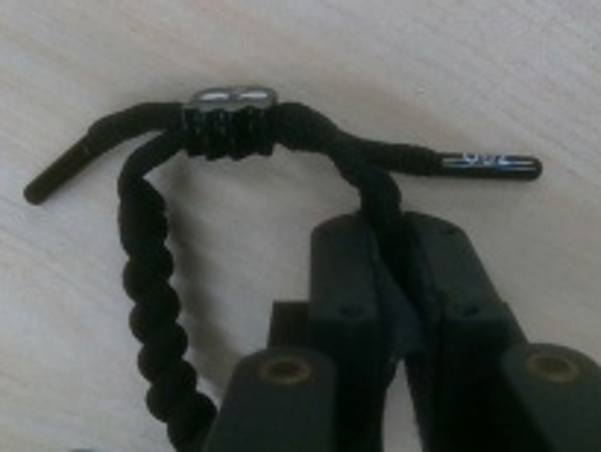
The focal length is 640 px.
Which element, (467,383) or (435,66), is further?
(435,66)

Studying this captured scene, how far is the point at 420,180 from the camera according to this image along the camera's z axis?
0.328 ft

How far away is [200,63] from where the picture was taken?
0.110 meters

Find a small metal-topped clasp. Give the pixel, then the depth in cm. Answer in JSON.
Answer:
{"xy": [233, 118], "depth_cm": 10.7}

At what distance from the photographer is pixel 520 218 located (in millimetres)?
113

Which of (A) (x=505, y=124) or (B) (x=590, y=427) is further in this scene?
(A) (x=505, y=124)

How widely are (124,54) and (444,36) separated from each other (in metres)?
0.055

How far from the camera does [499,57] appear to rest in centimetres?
10.6

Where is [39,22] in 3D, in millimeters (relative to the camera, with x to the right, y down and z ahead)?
(-45, -35, 111)

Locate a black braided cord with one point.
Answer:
(150,312)

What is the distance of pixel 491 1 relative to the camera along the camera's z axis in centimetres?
10.3

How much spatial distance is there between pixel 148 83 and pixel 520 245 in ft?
0.237

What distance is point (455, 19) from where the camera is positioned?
0.105 m

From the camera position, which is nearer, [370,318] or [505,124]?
[370,318]

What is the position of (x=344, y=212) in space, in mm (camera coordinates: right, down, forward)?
(7, -2, 96)

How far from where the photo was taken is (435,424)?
79 mm

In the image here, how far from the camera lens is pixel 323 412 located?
0.066m

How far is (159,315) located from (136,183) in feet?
0.069

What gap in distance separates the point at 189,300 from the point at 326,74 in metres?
0.051
